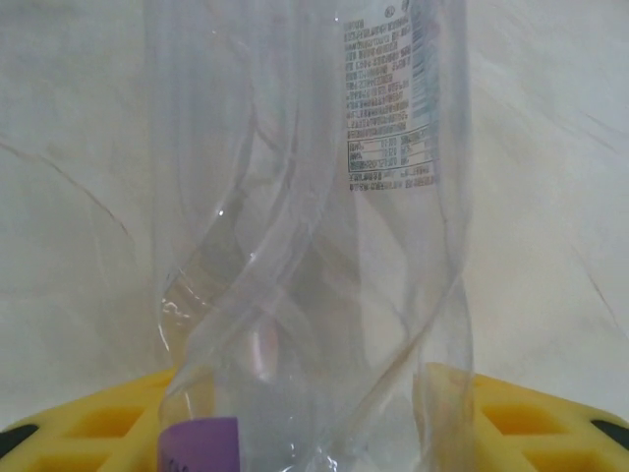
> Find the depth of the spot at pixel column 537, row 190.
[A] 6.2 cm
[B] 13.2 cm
B
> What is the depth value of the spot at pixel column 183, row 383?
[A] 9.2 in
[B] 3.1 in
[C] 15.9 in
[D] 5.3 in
B
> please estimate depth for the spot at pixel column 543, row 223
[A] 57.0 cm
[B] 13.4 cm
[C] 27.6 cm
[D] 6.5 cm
B
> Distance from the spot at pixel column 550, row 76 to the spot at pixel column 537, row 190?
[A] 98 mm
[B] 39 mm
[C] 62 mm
B
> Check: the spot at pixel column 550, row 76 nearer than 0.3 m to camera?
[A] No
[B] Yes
B
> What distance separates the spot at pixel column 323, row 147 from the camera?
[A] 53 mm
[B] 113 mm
B
